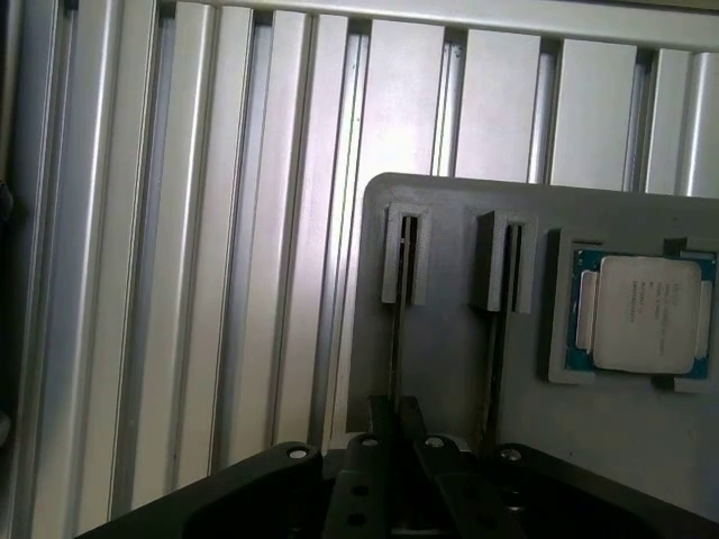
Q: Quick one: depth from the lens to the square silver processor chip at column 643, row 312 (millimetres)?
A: 158 mm.
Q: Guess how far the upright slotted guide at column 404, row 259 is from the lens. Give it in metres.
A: 0.152 m.
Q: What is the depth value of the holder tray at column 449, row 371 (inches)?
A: 6.8 in.
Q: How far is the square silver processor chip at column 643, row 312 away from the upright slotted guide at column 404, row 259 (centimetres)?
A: 8.9 cm.
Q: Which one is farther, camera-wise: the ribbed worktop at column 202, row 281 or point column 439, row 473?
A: The ribbed worktop at column 202, row 281.
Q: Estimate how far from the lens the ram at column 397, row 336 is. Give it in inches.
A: 6.3 in.
